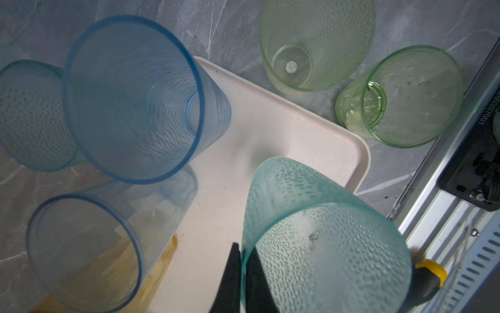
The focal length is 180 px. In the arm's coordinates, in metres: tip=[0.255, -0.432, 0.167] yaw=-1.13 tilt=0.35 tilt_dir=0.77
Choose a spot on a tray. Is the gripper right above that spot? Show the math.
Tray: at (273, 128)
Going straight down, the gripper lands at: (254, 177)
Error right in the picture ~ 0.024 m
Error up in the picture ~ 0.063 m
Picture right, in the arm's axes = (cos(yaw), sin(yaw)) = (cos(-1.13), sin(-1.13)) = (0.427, -0.904)
Picture up, in the arm's axes = (-sin(yaw), cos(yaw)) = (0.904, 0.427)
Move = error right * picture right + error up * picture up = 0.024 * (0.427, -0.904) + 0.063 * (0.904, 0.427) = (0.067, 0.005) m
New position = tip + move = (0.255, -0.432) + (0.067, 0.005) = (0.322, -0.427) m
Distance to move = sqrt(0.067**2 + 0.005**2) = 0.067 m
Lined up (within 0.02 m)? 0.067 >= 0.02, so no
